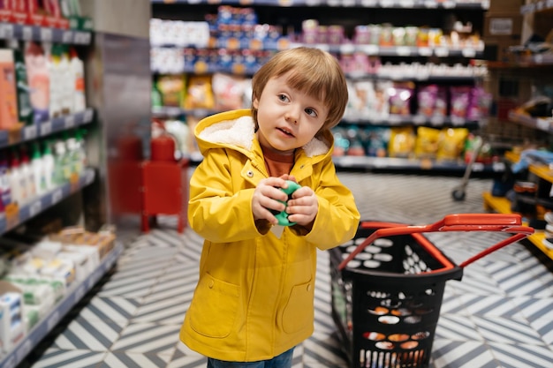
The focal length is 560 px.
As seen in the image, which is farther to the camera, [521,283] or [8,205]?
[521,283]

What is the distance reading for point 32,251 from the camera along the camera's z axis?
2830 millimetres

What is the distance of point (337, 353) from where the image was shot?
2.45 m

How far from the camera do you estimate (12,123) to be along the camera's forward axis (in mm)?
2412

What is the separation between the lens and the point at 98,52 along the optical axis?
3.33 meters

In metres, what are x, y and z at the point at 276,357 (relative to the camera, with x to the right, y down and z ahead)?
(0.00, 0.51, 1.63)

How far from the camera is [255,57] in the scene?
6508mm

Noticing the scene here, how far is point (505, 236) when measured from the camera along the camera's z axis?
4184 millimetres

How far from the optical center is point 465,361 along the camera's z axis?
2412 millimetres

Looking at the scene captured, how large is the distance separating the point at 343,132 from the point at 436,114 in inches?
43.3

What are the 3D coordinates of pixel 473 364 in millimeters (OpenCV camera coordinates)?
(846, 772, 2398)

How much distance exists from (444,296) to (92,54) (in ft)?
8.13

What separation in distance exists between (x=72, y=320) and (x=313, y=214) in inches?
74.7

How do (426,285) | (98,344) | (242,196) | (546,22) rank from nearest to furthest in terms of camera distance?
(242,196) < (426,285) < (98,344) < (546,22)

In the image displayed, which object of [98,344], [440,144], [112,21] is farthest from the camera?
[440,144]

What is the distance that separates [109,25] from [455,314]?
2.60m

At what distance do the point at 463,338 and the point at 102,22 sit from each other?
2630 mm

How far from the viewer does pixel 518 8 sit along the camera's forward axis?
496 cm

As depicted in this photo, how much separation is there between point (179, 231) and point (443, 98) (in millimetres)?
3778

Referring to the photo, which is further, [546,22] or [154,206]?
[546,22]

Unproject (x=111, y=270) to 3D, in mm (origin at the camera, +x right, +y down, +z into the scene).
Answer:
(-991, 521, 3369)

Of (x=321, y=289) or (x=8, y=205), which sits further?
(x=321, y=289)

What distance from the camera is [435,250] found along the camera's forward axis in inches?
90.6
